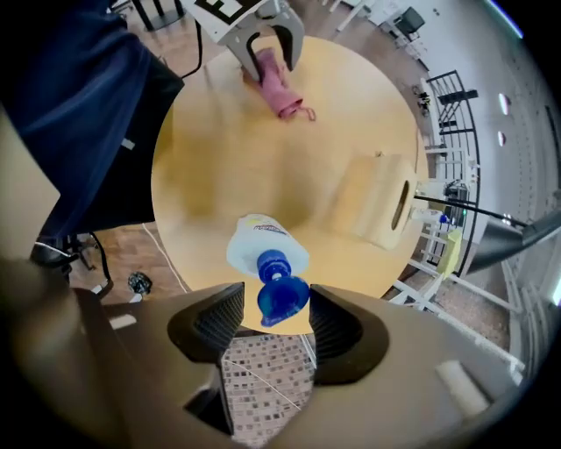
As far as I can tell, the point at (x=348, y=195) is 30 centimetres from the camera.
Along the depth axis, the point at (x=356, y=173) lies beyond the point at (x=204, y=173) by 7 centimetres.
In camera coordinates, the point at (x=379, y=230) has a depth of 25 centimetres.
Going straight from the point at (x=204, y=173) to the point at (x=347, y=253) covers 39 centimetres.
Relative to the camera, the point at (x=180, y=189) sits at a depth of 22 centimetres.
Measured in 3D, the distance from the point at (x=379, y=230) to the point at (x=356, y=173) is 15 centimetres.
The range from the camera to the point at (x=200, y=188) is 23 centimetres.
